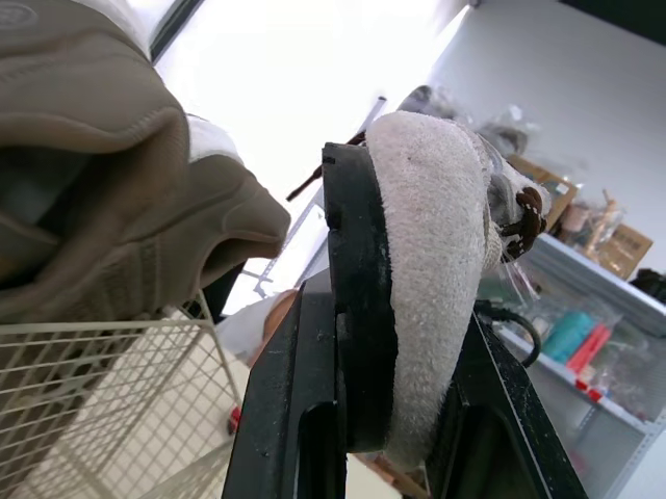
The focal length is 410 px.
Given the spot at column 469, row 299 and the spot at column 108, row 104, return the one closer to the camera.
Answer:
The spot at column 469, row 299.
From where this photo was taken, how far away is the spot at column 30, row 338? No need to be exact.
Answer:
7 inches.
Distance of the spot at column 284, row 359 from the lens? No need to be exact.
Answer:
3 inches.
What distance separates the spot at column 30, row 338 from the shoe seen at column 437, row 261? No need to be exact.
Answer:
7 inches.
